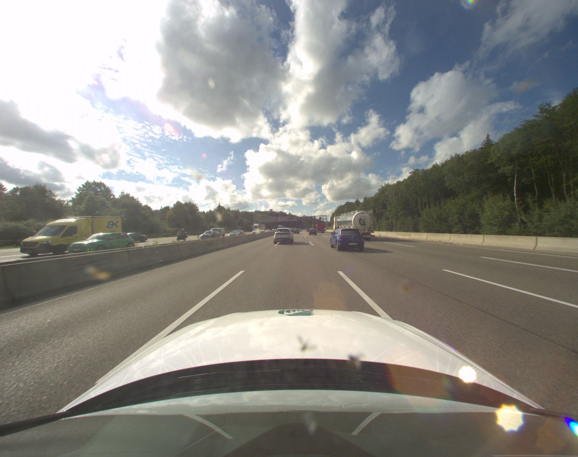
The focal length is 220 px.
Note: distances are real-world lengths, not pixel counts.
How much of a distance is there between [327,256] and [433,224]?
47009 millimetres

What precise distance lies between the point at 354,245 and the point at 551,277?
7602mm

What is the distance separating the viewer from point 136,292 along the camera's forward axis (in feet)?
17.4

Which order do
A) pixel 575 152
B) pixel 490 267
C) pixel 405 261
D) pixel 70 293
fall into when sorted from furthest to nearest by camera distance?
pixel 575 152
pixel 405 261
pixel 490 267
pixel 70 293

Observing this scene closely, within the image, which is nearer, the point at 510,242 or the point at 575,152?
the point at 510,242

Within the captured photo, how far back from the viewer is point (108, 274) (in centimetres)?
719

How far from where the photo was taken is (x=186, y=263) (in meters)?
9.96

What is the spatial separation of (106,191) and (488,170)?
89471 mm

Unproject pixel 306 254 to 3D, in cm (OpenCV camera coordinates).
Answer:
(79, 157, 1278)

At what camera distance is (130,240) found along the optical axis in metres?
16.9

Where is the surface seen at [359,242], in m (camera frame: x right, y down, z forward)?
(3.95, 0.92, 12.86)

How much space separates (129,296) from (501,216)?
41.9m

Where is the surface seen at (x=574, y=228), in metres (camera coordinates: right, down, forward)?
(30.09, 0.17, 23.14)

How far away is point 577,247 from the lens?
10.8 metres

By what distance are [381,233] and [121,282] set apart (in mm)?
35829

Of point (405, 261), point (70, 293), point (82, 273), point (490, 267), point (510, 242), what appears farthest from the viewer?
point (510, 242)

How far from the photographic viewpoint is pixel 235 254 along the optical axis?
1354 centimetres

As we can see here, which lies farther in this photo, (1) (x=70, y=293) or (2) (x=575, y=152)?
(2) (x=575, y=152)

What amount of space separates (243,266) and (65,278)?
513cm

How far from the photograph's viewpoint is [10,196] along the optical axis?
47.9 metres

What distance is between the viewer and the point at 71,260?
20.6ft

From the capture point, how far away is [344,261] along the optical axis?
9.68m
